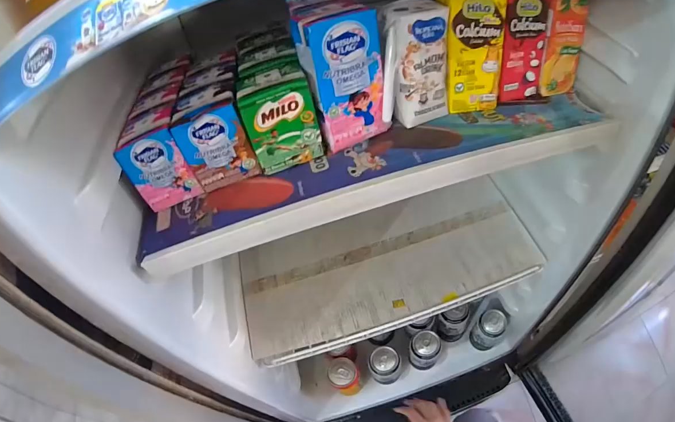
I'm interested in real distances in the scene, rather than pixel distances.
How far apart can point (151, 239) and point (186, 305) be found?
0.09 m

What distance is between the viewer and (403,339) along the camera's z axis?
75.9 cm

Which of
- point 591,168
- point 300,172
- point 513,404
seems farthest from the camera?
point 513,404

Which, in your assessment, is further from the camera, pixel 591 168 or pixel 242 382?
pixel 242 382

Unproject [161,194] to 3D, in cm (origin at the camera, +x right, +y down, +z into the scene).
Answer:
(-15.1, -1.6, 27.6)

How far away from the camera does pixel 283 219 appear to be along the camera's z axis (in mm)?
244

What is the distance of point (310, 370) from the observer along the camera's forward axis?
74.9cm

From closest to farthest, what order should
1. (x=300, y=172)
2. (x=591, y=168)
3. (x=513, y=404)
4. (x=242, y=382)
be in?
(x=300, y=172)
(x=591, y=168)
(x=242, y=382)
(x=513, y=404)

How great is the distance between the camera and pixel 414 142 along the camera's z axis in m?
0.28

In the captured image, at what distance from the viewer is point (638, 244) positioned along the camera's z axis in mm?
281

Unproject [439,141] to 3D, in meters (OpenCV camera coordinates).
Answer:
(0.084, -0.058, 0.278)

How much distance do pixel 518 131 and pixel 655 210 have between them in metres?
0.18

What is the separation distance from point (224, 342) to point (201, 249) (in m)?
0.20

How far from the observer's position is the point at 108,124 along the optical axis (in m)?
0.25

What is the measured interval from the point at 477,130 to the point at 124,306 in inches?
12.89

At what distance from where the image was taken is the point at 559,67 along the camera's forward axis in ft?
0.93

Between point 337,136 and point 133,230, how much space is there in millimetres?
189

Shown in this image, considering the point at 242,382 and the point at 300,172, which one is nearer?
the point at 300,172

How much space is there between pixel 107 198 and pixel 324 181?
0.17 meters

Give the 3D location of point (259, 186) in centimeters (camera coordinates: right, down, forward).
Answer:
(-6.2, -2.0, 27.6)

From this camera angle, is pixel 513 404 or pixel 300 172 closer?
pixel 300 172

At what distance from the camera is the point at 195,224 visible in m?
0.26

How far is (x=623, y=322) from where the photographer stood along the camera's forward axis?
923 mm
